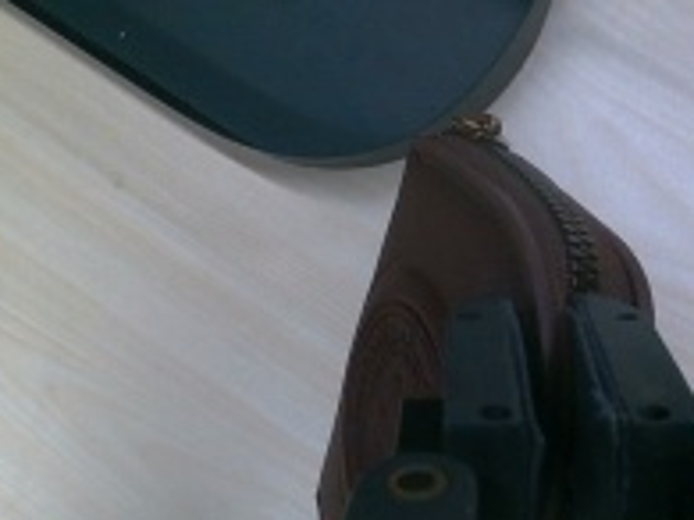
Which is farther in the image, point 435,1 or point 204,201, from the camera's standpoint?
point 204,201

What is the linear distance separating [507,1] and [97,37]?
0.491 ft

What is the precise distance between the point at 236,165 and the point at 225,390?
81 millimetres

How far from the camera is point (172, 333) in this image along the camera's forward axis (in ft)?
0.97

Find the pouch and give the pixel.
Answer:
(432, 297)

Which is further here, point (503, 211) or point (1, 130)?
point (1, 130)

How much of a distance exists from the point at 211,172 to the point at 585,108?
134 mm

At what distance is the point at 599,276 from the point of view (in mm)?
143

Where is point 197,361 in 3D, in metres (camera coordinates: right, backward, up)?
(-0.053, -0.292, -0.037)

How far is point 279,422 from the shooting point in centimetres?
28.3

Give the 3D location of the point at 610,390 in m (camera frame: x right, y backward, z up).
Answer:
(0.029, -0.081, -0.014)

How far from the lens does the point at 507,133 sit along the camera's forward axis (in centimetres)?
26.1

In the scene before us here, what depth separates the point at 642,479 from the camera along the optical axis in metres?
0.07

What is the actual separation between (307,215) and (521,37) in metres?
0.10

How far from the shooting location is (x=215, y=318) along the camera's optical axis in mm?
291

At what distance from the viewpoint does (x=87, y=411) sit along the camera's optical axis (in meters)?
0.30

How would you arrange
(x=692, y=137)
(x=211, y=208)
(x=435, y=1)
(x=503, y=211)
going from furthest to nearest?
(x=211, y=208)
(x=435, y=1)
(x=692, y=137)
(x=503, y=211)

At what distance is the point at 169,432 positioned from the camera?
11.61 inches
